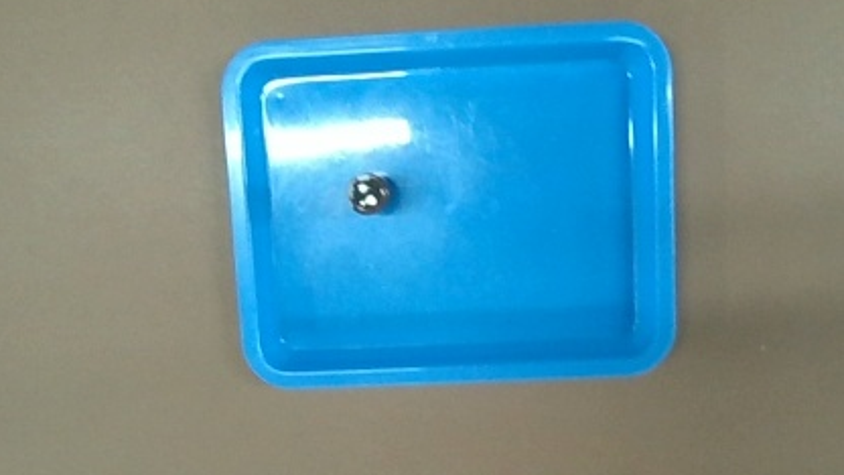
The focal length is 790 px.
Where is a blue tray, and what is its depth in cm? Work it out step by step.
Location: (498, 246)
Edge pixels: (233, 218), (672, 195)
Span in the image = √((672 - 233)² + (218 - 195)²) = 440 px
Physical span ≈ 33.5 cm
Distance = focal length × physical span / span in the image = 790 × 33.5 / 440 = 60.1 cm
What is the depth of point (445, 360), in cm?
62.5
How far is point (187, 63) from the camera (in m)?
0.613
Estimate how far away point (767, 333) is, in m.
0.625
